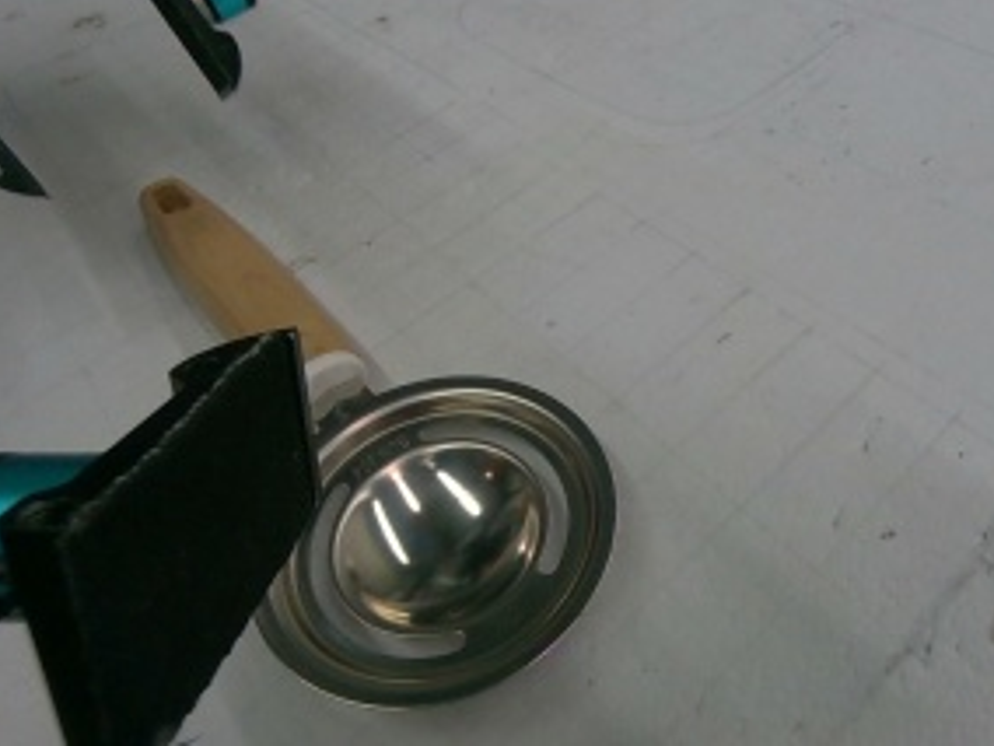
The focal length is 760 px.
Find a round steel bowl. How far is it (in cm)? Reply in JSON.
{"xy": [439, 579], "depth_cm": 15.0}
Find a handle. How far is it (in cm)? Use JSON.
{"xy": [253, 299], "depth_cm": 19.0}
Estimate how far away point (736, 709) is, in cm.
13.5
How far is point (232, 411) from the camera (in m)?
0.074
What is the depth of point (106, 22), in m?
0.356
